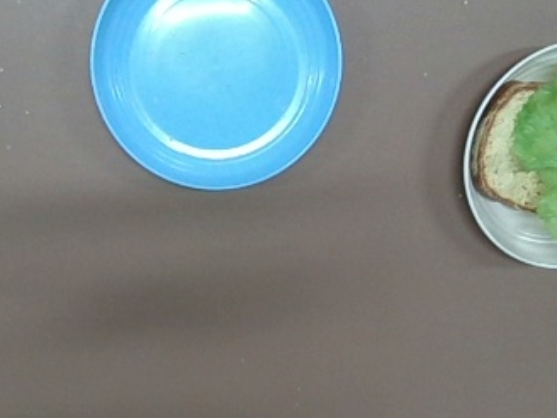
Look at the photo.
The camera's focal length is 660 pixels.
Q1. Guess how far the point at column 435, row 68 is from the lens. Answer in a sentence.
A1. The distance between the lens and the point at column 435, row 68 is 57.5 cm.

Q2. In this image, which is closer: the point at column 78, row 218 or the point at column 398, row 371? Answer in a sentence.
A2. When the point at column 78, row 218 and the point at column 398, row 371 are compared by distance to the camera, the closer is the point at column 78, row 218.

Q3. What depth does the camera see the point at column 274, row 378 at? Answer in a sentence.
A3. Looking through the camera, the point at column 274, row 378 is about 61.4 cm away.

Q4. Determine whether the point at column 355, row 204 is positioned at a distance of less than 75 cm from the camera. True or false?
A4. True

Q5. What's the camera depth reading for the point at column 303, row 332? Answer in a sentence.
A5. The z-distance from the camera to the point at column 303, row 332 is 60.9 cm.

Q6. What distance is the point at column 377, row 237 from the camera at? Answer in a sentence.
A6. Along the camera's viewing axis, the point at column 377, row 237 is 60.0 cm out.

Q7. Checking: how far is the point at column 274, row 378 from the point at column 303, row 332? Answer in a sentence.
A7. The actual distance between the point at column 274, row 378 and the point at column 303, row 332 is close to 5.2 cm.

